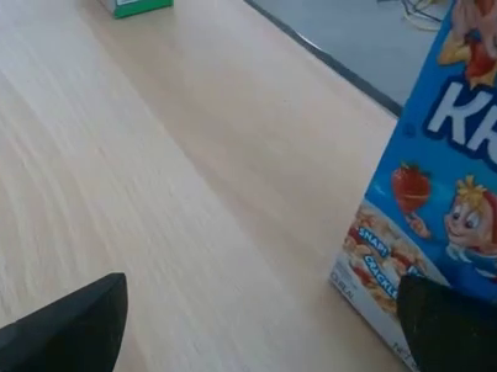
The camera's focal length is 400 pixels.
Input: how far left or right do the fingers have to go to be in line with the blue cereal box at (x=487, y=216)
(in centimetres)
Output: Close to 4.2cm to the right.
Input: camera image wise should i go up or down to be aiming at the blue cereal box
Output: Move up in the image.
